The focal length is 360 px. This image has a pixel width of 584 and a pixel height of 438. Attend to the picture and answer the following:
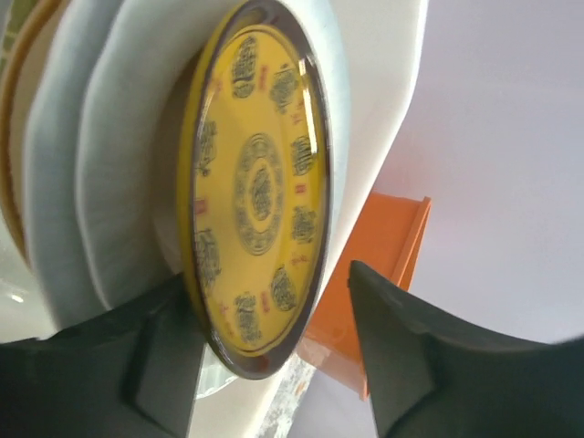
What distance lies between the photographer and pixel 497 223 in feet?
1.911

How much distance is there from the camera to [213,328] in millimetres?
112

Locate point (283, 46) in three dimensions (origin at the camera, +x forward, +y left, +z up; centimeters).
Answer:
(15.6, 0.1, 7.7)

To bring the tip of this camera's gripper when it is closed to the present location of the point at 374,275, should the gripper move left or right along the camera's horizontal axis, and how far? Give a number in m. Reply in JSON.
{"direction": "right", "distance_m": 0.032}

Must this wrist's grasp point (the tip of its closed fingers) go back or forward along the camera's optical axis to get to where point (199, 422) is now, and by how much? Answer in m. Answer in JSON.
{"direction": "forward", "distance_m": 0.072}

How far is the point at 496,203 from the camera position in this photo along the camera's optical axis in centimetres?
54.1

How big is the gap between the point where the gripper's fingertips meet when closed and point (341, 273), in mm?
329

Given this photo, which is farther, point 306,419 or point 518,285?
point 306,419

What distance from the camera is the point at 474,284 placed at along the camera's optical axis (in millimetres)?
809

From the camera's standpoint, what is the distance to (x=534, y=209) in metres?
0.514

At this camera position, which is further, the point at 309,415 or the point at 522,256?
the point at 309,415

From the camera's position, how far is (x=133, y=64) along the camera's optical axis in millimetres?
96

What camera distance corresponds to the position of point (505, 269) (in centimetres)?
69.3

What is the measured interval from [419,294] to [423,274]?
16.1 cm

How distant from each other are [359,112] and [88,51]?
0.999 ft

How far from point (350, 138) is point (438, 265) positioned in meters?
0.585

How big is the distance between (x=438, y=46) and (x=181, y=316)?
0.397 m

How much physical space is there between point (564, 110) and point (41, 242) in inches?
18.38

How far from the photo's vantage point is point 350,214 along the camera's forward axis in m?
0.309

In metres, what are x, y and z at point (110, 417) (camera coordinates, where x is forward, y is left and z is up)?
(0.067, 0.033, -0.037)

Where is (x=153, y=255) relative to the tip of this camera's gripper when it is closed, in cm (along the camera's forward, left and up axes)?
(-3.0, 4.2, 0.7)

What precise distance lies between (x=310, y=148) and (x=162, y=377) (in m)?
0.134

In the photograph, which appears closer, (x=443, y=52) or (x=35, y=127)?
(x=35, y=127)

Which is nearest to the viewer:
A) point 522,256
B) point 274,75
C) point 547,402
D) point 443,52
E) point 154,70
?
point 547,402

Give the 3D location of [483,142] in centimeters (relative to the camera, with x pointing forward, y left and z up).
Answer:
(45.5, -25.4, 10.2)

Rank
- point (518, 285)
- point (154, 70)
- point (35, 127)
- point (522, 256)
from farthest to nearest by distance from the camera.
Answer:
point (518, 285) > point (522, 256) > point (154, 70) > point (35, 127)

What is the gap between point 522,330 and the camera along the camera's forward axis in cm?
90.0
